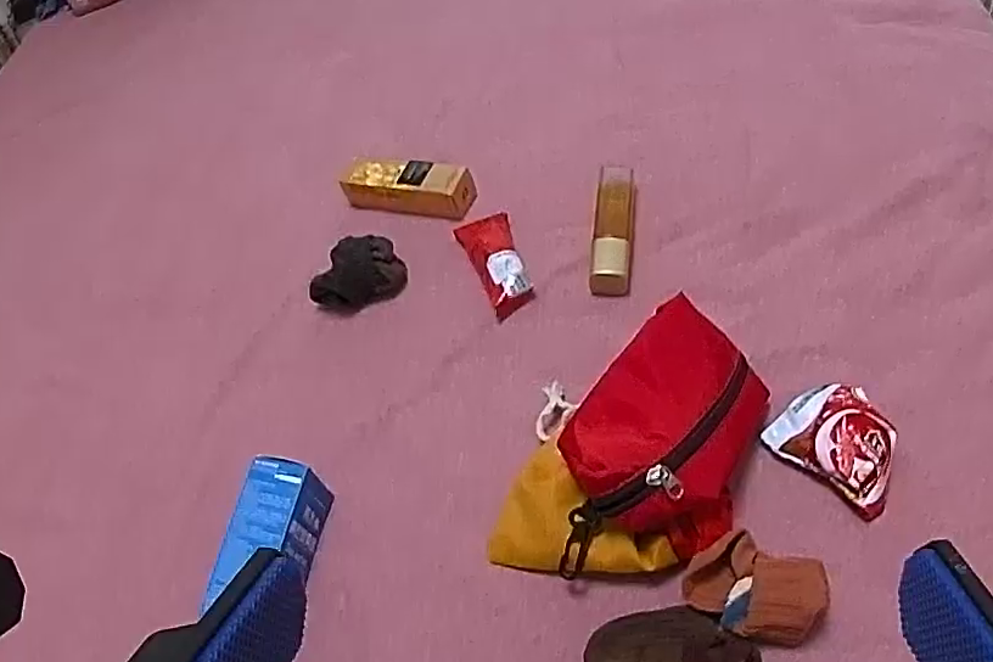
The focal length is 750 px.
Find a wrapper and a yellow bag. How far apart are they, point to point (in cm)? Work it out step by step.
Wrapper: at (837, 444), depth ≈ 44.4 cm
Yellow bag: at (556, 527), depth ≈ 43.4 cm
Gap in the image plane ≈ 17.9 cm
Depth gap = 44.4 − 43.4 = 1.0 cm
Straight-line distance = √(gap in the image plane² + depth gap²) = √(17.9² + 1.0²) = 17.9 cm
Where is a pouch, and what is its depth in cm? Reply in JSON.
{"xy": [665, 432], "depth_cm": 41.0}
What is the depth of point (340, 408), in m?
0.545
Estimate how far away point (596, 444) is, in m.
0.408
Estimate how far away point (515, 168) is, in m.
0.682
